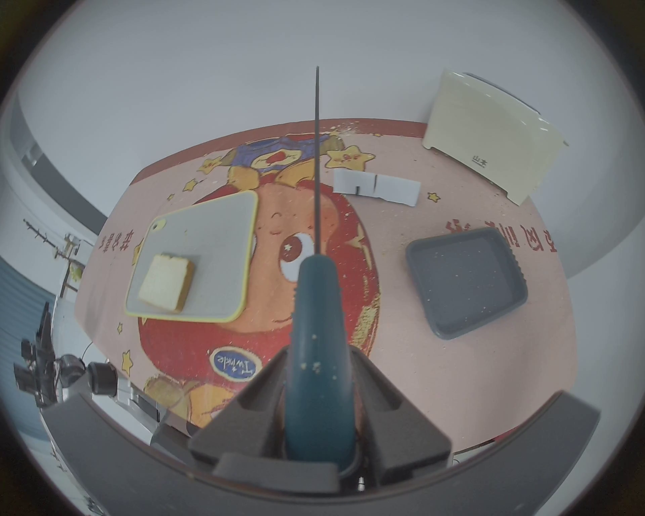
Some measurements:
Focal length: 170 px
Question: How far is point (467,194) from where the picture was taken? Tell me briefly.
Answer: Estimated at 0.22 meters.

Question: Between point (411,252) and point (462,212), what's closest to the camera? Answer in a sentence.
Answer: Point (411,252) is nearer.

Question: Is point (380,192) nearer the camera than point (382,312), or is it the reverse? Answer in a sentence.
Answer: Point (382,312) is nearer.

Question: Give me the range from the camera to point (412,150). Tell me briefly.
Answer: 0.27 meters or so.

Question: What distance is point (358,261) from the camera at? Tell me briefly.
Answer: 0.19 meters from the camera.

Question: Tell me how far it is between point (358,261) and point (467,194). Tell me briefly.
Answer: Roughly 0.22 meters in a straight line.

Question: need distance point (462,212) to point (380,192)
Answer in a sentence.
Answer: It's about 0.13 meters.

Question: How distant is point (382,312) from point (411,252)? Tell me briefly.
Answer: Just about 0.07 meters.

